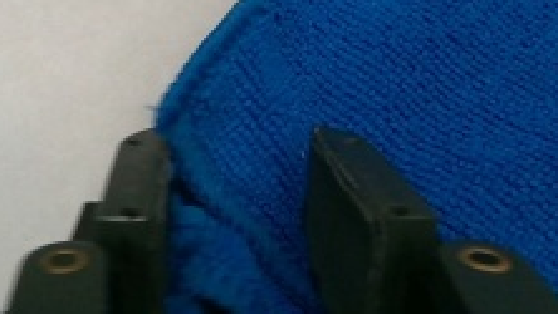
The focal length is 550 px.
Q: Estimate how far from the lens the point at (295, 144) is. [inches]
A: Around 4.0 inches.
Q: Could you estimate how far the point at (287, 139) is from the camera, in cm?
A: That's 10.1 centimetres.
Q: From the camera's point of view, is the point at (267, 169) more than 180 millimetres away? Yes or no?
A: no
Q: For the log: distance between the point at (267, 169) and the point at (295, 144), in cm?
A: That's roughly 0.7 centimetres.
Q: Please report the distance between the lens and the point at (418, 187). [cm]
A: 10.0 centimetres, roughly.
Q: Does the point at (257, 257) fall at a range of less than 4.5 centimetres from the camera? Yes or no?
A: no
